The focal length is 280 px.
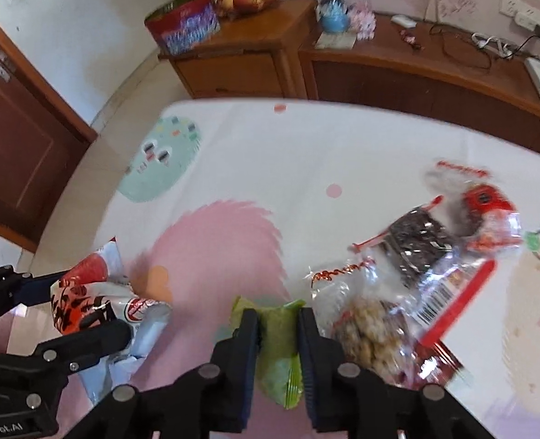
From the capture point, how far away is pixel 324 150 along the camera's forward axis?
23.3 centimetres

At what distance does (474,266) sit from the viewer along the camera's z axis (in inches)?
6.21

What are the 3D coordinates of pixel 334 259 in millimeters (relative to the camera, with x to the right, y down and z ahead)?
(45, 28, 190)

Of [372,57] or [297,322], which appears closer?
[297,322]

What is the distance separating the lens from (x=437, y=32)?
29.25 inches

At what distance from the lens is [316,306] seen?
0.18 metres

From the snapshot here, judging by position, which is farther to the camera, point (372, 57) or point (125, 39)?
point (125, 39)

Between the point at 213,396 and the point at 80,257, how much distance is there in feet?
4.80

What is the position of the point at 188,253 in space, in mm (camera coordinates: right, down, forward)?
(-67, 27, 223)

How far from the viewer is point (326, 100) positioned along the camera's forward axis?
100.5cm

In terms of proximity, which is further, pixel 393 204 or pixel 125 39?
pixel 125 39

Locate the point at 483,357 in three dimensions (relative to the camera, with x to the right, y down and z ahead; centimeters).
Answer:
(14.3, 8.8, 13.0)

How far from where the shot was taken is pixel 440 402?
5.5 cm

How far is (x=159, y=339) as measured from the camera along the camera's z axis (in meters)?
0.20

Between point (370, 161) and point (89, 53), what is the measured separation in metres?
2.06

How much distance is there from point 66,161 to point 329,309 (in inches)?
83.25

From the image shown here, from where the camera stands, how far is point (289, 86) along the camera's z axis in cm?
85.3

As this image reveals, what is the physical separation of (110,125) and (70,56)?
0.61m

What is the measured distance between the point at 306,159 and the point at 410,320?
150 millimetres

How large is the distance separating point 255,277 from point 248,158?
0.11 metres

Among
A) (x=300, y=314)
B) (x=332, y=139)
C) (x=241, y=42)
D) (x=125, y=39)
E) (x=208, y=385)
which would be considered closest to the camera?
(x=208, y=385)

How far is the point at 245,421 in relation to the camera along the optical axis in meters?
0.06

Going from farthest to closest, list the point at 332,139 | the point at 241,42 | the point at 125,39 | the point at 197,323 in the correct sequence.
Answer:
the point at 125,39 > the point at 241,42 > the point at 332,139 > the point at 197,323
